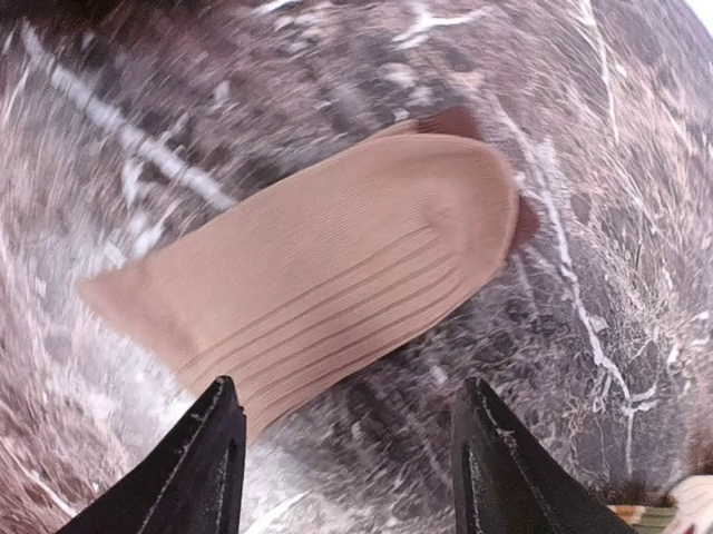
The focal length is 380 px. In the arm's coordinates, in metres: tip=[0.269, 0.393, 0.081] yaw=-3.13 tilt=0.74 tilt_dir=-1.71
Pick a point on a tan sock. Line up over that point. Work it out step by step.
Tan sock: at (340, 261)
Going straight down, the gripper lands at: (328, 367)
Offset right in the image: about 0.003 m
Offset up in the image: about 0.039 m
Image right, in the arm's axes = (cos(yaw), sin(yaw)) = (cos(-3.13), sin(-3.13)) = (-1.000, -0.012)
Image up, in the arm's axes = (-sin(yaw), cos(yaw)) = (0.012, -1.000)
Move = offset right * image right + offset up * image up = 0.003 * (-1.000, -0.012) + 0.039 * (0.012, -1.000) = (-0.003, -0.039) m
Goal = tip + move = (0.269, 0.393) + (-0.003, -0.039) = (0.266, 0.354) m
Distance to move = sqrt((-0.003)^2 + (-0.039)^2) = 0.039 m
Lined up to begin with (within 0.02 m)? 0.039 >= 0.02, so no
